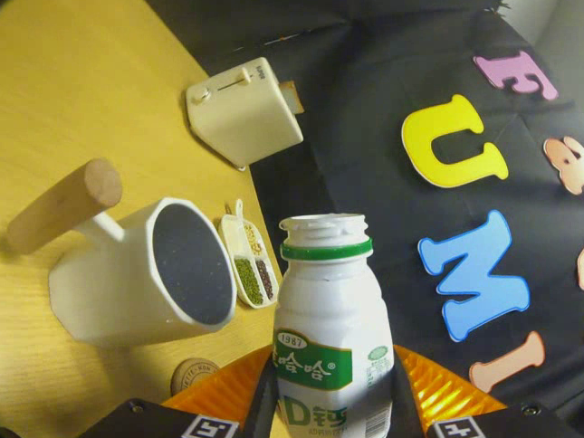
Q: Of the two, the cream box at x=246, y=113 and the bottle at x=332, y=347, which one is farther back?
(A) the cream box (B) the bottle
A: A
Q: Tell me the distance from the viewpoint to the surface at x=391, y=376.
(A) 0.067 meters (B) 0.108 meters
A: B
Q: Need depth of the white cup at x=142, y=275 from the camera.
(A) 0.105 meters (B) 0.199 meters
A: A
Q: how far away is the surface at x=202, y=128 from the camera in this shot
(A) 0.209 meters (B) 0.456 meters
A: B
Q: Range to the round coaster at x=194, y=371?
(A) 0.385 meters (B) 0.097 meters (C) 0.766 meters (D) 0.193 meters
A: D
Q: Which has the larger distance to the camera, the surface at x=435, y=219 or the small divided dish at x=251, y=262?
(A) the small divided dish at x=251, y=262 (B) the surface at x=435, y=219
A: B
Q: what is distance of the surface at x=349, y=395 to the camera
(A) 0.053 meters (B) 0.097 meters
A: B
